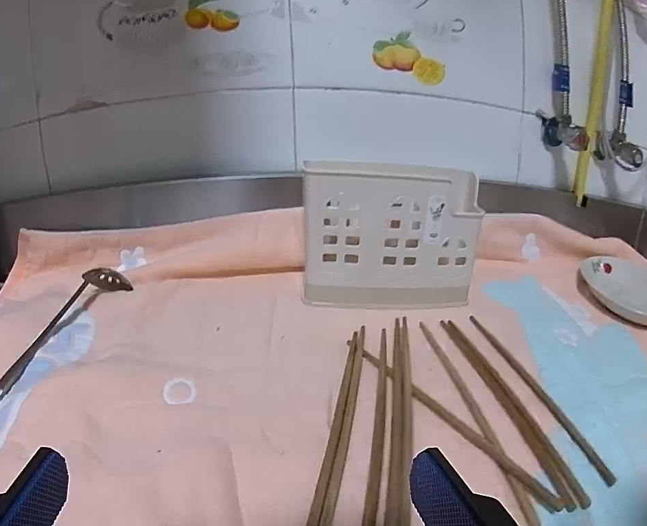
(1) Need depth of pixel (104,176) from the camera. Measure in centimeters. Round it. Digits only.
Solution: 49
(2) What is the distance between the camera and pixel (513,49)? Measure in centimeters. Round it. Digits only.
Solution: 51
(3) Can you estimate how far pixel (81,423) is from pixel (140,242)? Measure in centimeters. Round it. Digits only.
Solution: 29
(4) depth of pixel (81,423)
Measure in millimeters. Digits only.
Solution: 253
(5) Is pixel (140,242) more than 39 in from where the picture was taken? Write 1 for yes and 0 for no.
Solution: 0
